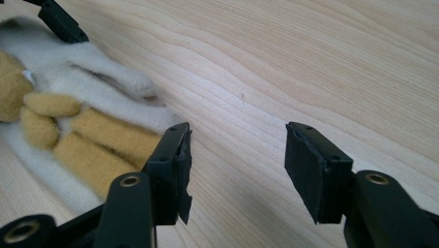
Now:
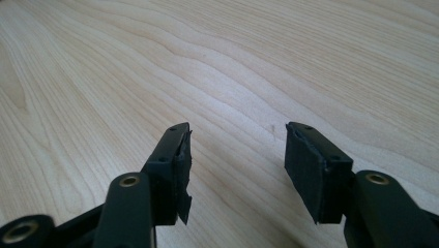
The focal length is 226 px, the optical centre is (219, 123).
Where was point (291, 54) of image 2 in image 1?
[257, 41]
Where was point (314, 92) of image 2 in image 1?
[274, 69]
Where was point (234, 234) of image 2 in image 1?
[215, 169]
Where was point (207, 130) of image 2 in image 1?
[193, 99]
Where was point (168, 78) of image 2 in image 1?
[159, 61]
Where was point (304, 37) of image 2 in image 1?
[268, 29]
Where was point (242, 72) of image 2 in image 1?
[219, 56]
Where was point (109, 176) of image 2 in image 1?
hidden
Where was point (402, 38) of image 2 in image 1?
[338, 30]
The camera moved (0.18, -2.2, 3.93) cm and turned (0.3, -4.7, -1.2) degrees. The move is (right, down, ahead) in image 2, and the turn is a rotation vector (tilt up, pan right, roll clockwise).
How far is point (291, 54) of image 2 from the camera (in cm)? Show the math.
In image 1: (257, 41)
Lens distortion: small
Corrected for the turn = (257, 41) rotated by (-0.3, 4.7, 1.2) degrees = (278, 42)
Parallax in x = 278 − 291 = -13 px
Pixels from centre = 278 − 219 = 59 px
Depth = (focal length × move right − pixels from centre × move ahead) ÷ parallax = (226 × 0.18 − 59 × 3.93) ÷ (-13) = (40.68 − 231.87) ÷ (-13) = -191.19 ÷ (-13) = 14.7 cm
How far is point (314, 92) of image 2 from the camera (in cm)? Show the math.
In image 1: (274, 69)
Lens distortion: small
Corrected for the turn = (274, 69) rotated by (-0.3, 4.7, 1.2) degrees = (295, 70)
Parallax in y = 70 − 92 = -22 px
Pixels from centre = 70 − 123 = -53 px
Depth = (focal length × move down − pixels from centre × move ahead) ÷ parallax = (226 × (-2.2) − (-53) × 3.93) ÷ (-22) = (-497.2 − (-208.29)) ÷ (-22) = -288.91 ÷ (-22) = 13.1 cm
